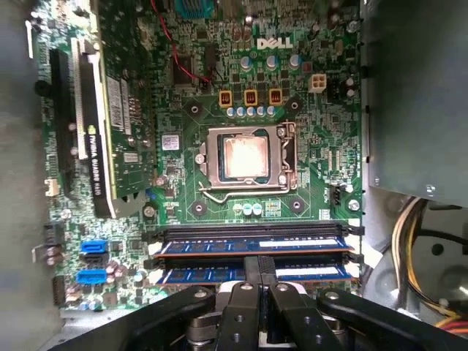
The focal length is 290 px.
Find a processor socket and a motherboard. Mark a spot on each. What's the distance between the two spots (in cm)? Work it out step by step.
Processor socket: at (252, 159), depth ≈ 21.5 cm
Motherboard: at (203, 113), depth ≈ 21.8 cm
Gap across the image ≈ 5.0 cm
Depth gap = 21.8 − 21.5 = 0.3 cm
Straight-line distance = √(gap across the image² + depth gap²) = √(5.0² + 0.3²) = 5.0 cm
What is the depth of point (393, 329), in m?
0.086
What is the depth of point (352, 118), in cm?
21.5
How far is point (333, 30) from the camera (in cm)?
21.1
